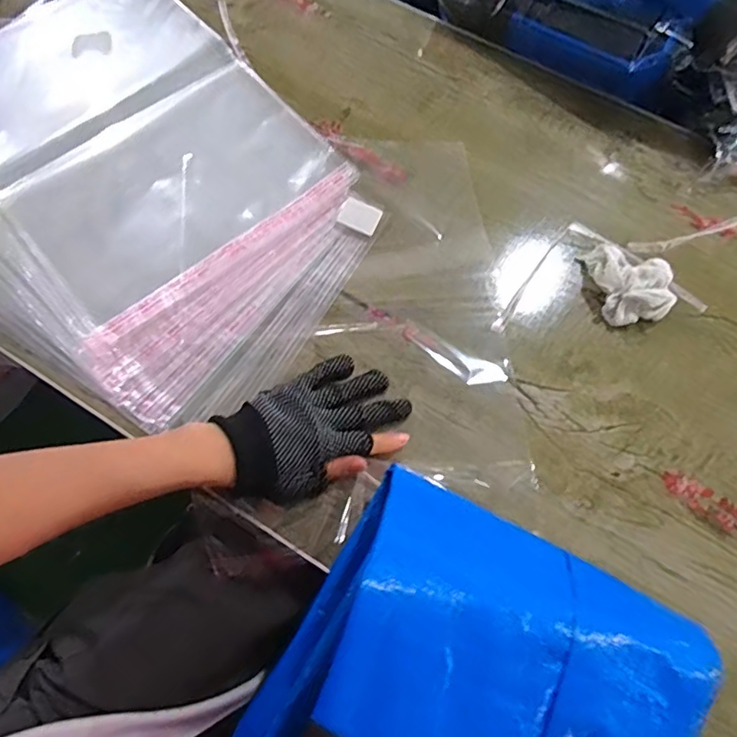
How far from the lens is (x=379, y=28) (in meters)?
0.662

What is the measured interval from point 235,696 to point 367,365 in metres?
0.304

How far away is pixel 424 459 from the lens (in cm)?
47.7

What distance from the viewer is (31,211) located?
536 mm

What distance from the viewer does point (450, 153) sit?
603 mm

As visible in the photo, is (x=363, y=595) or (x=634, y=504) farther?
(x=634, y=504)

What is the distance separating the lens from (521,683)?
0.331 m

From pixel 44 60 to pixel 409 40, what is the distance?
422 mm

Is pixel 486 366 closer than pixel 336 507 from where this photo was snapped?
No

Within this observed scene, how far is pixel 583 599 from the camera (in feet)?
1.212

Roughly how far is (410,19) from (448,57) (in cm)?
8.2

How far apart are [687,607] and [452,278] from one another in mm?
334

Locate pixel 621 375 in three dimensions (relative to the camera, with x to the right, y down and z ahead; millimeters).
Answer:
(228, 6, 519)

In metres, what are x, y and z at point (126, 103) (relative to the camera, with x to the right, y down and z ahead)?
(-0.270, -0.294, 0.604)

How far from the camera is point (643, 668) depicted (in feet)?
1.136

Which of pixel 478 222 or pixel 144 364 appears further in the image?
pixel 478 222

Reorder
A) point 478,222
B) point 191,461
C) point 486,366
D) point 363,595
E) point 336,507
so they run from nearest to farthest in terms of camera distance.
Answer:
1. point 363,595
2. point 191,461
3. point 336,507
4. point 486,366
5. point 478,222

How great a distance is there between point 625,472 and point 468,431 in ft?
0.443

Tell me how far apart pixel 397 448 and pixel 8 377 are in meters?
0.793

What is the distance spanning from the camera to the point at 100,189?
21.65 inches

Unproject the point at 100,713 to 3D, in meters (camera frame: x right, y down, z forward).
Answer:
(-0.210, 0.269, 0.419)

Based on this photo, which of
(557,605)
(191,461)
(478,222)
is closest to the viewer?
(557,605)

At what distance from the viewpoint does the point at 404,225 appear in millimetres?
560
